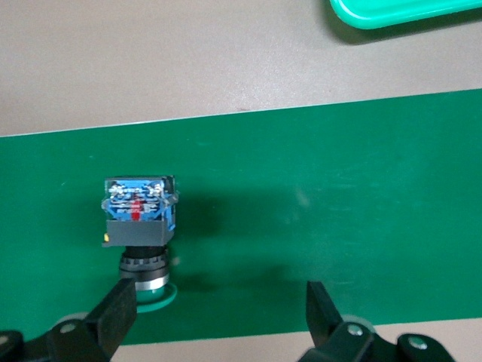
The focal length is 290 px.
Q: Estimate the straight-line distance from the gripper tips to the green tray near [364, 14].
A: 220 mm.
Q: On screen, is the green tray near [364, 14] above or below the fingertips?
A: Above.
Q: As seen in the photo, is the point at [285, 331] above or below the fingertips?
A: Below.
